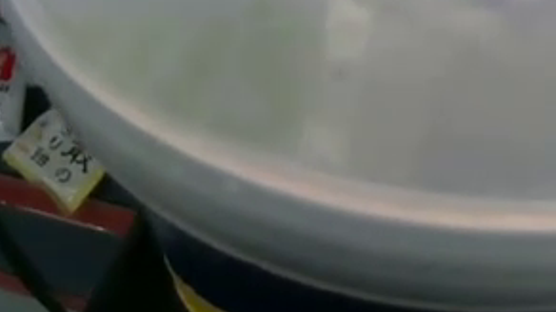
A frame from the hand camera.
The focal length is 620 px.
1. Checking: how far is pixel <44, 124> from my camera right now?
Maybe 74.4 cm.
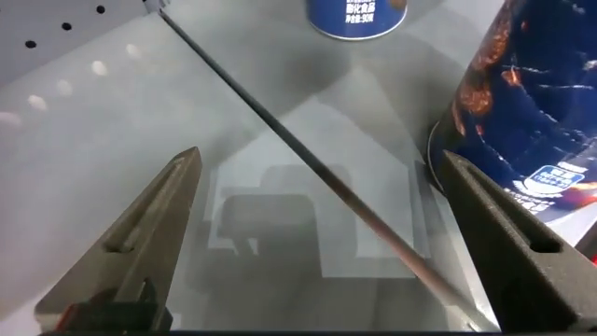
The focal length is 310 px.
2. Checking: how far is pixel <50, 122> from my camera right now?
Maybe 18.6 cm.
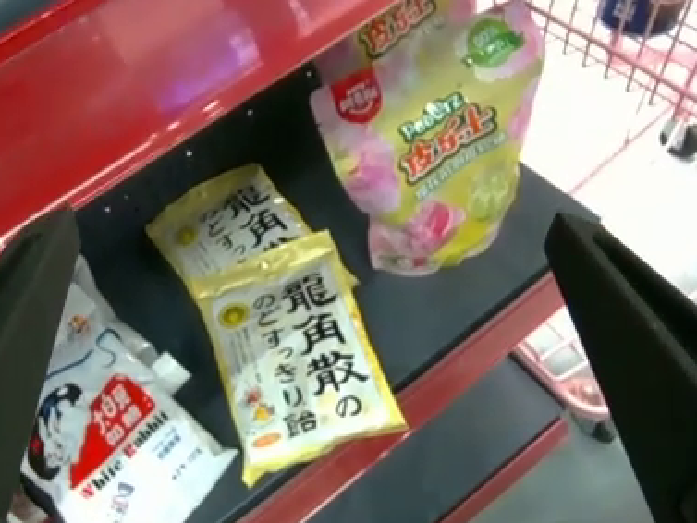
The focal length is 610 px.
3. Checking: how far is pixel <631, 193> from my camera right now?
Maybe 118.2 cm.
